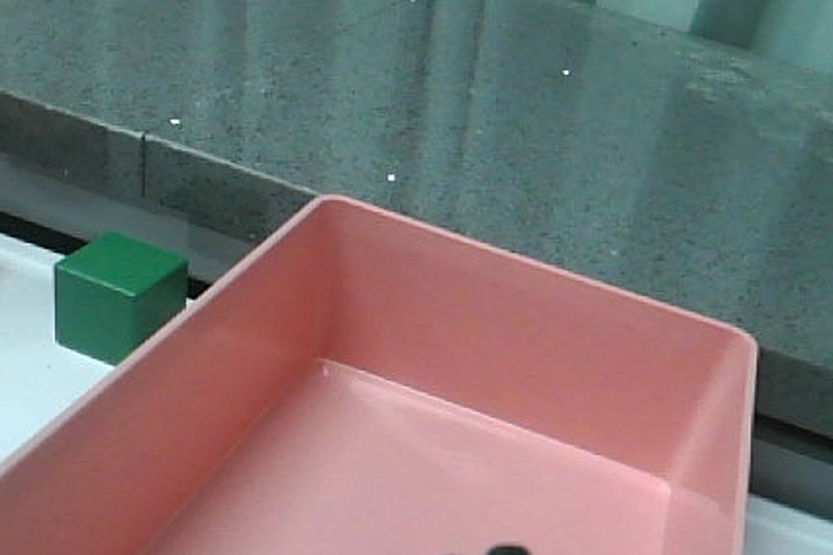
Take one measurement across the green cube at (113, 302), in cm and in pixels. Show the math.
Physical size ≈ 6.6 cm
Endpoints: (95, 358), (134, 240)
Size in the image = sqrt((134 - 95)^2 + (358 - 240)^2) = 124 px
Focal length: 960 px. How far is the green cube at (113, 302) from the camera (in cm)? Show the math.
Depth = focal length * physical size / size in the image = 960 * 6.6 / 124 = 51.1 cm
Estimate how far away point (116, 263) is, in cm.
49.8
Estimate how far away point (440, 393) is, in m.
0.533
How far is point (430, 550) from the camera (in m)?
0.440
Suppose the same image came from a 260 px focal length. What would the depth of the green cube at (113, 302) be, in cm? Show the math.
Depth = focal length * physical size / size in the image = 260 * 6.6 / 124 = 13.8 cm
